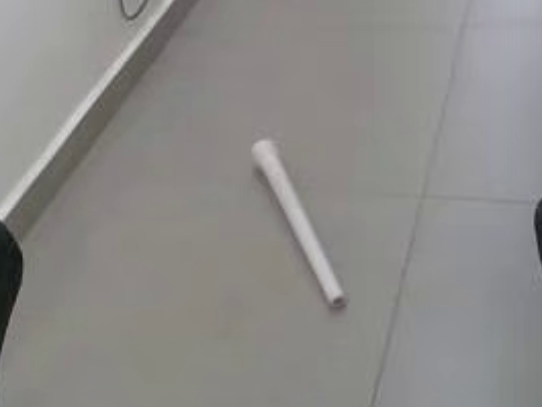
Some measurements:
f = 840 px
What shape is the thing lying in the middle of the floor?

Long, thin and slightly tapered

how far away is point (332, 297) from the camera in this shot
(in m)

1.19

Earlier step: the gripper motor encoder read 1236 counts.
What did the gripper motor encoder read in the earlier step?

The gripper motor encoder read 1236 counts.

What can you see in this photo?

There is a white stick-like object on a grey tiled floor, a pale wall with a skirting board, part of a dark loop, and dark gripper tips at the edges.

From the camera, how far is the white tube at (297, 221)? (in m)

1.30

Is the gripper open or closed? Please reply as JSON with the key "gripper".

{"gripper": "open"}

